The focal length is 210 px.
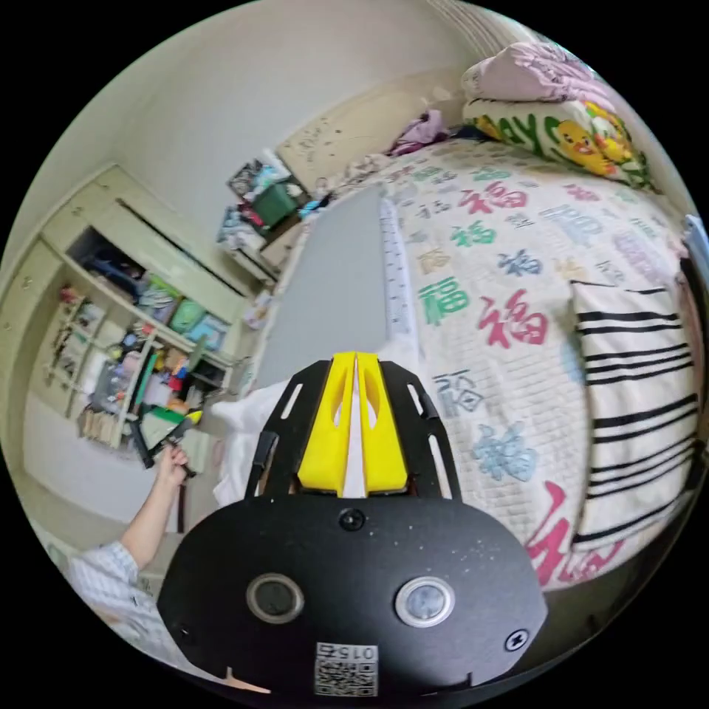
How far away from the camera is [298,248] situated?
1082 millimetres

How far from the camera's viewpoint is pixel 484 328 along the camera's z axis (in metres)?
0.332

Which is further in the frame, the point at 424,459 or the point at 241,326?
the point at 241,326

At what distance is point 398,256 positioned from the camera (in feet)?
1.784

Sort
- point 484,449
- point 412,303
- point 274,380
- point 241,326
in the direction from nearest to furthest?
point 484,449 → point 412,303 → point 274,380 → point 241,326

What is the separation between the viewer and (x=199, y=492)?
1.626 meters

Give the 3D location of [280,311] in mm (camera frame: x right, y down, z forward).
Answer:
(-303, -190, 782)

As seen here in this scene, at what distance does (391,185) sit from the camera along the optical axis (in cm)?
88.8

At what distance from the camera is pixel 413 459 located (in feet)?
0.211

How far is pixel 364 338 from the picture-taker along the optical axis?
46.2cm

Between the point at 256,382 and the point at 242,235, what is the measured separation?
1.765 m

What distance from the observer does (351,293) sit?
1.867 ft

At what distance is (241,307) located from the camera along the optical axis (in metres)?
2.450

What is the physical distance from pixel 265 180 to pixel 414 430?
2.181 metres

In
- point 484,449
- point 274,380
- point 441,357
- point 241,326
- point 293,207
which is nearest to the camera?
point 484,449

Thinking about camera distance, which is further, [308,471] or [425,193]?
[425,193]

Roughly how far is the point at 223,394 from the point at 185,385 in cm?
63.9

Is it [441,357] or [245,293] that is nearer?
[441,357]

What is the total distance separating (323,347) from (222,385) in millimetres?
2049

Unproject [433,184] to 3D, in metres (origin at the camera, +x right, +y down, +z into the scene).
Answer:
(0.328, -0.751, 0.677)

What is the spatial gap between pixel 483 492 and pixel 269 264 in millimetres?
2279

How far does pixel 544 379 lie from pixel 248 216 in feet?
7.531

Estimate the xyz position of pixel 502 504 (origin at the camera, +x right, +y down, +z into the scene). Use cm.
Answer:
(19.8, 19.6, 20.1)
